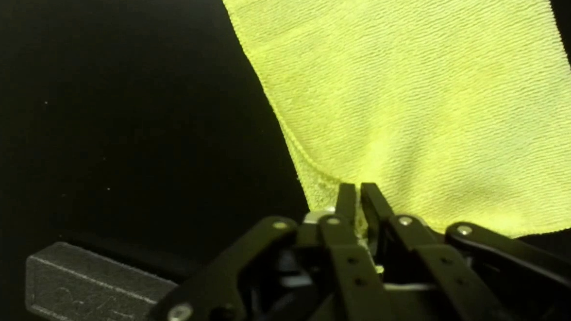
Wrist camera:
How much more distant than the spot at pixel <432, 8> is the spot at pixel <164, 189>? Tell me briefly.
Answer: Approximately 2.8 inches.
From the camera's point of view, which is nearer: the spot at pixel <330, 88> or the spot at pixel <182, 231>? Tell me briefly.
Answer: Looks like the spot at pixel <330, 88>.
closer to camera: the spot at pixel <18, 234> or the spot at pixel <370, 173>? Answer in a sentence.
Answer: The spot at pixel <370, 173> is nearer the lens.
